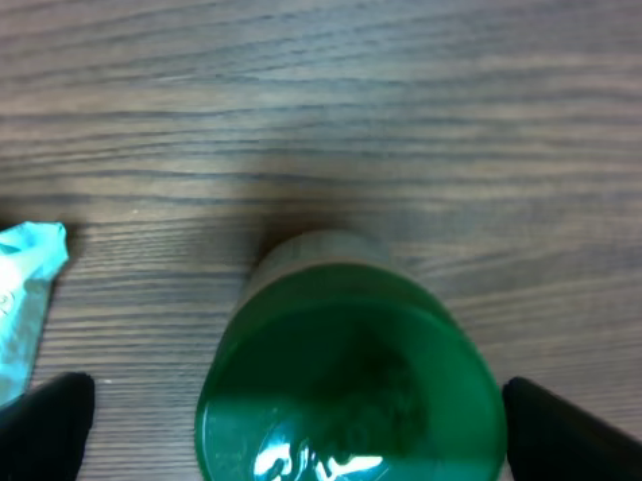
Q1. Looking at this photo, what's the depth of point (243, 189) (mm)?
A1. 164 millimetres.

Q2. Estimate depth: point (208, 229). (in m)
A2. About 0.166 metres.

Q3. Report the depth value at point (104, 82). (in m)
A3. Its depth is about 0.156 metres.

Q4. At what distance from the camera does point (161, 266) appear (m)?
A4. Point (161, 266) sits about 0.168 metres away.

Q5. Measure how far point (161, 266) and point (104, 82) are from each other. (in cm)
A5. Roughly 7.1 centimetres in a straight line.

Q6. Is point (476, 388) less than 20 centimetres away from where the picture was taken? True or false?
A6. true

